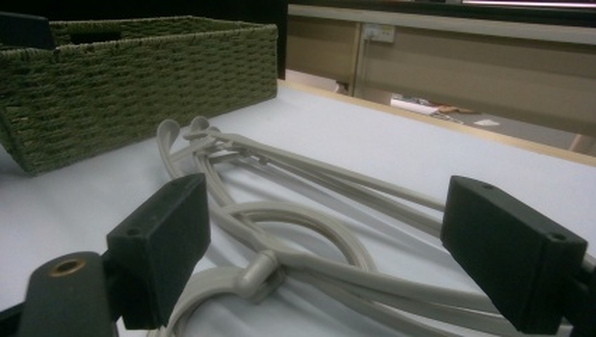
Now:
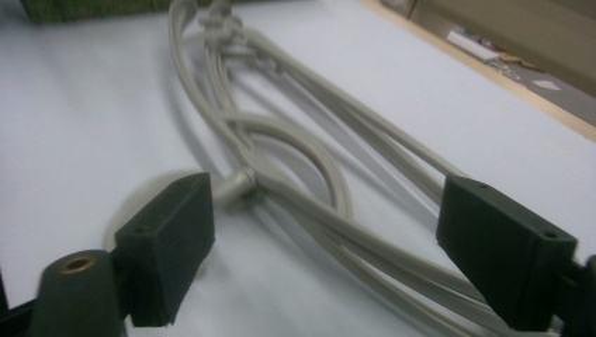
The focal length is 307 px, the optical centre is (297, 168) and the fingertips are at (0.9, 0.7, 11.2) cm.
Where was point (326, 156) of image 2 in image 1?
[332, 222]
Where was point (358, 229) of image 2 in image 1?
[383, 277]
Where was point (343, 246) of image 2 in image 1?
[374, 301]
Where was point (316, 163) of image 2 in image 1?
[327, 234]
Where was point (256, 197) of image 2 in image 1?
[278, 279]
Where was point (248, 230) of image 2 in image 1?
[278, 314]
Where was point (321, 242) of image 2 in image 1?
[352, 306]
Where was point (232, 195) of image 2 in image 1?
[257, 279]
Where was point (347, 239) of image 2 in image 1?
[375, 291]
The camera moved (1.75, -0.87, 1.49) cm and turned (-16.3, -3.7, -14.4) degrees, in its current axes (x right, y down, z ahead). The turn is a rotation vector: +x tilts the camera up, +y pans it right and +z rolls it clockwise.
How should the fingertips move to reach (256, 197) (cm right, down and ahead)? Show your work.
Match in image 1: (278, 279)
Lens distortion: small
Without the rotation = (278, 279) rotated by (16.3, 3.7, 14.4) degrees = (283, 183)
Parallax in x = 283 − 256 = 27 px
Pixels from centre = 283 − 297 = -14 px
Depth = (focal length × move right − pixels from centre × move ahead) / parallax = (307 × 1.75 − (-14) × 1.49) / 27 = (537.25 − (-20.86)) / 27 = 558.11 / 27 = 20.7 cm
Right of the camera = (x − centre x) × depth / focal length = (256 − 297) × 20.7 / 307 = -2.8 cm
Down from the camera = (y − centre y) × depth / focal length = (197 − 168) × 20.7 / 307 = 2.0 cm
Offset = (right, down, depth) − fingertips = (-2.8, 2.0, 20.7) − (0.9, 0.7, 11.2) = (-3.7, 1.3, 9.5) cm
Would the fingertips close on that exact spot? no
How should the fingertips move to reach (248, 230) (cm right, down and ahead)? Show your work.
Match in image 1: (278, 314)
Lens distortion: small
Without the rotation = (278, 314) rotated by (16.3, 3.7, 14.4) degrees = (276, 212)
Parallax in x = 276 − 248 = 28 px
Pixels from centre = 276 − 297 = -21 px
Depth = (focal length × move right − pixels from centre × move ahead) / parallax = (307 × 1.75 − (-21) × 1.49) / 28 = (537.25 − (-31.29)) / 28 = 568.54 / 28 = 20.3 cm
Right of the camera = (x − centre x) × depth / focal length = (248 − 297) × 20.3 / 307 = -3.2 cm
Down from the camera = (y − centre y) × depth / focal length = (230 − 168) × 20.3 / 307 = 4.1 cm
Offset = (right, down, depth) − fingertips = (-3.2, 4.1, 20.3) − (0.9, 0.7, 11.2) = (-4.1, 3.4, 9.1) cm
Would the fingertips close on that exact spot? no
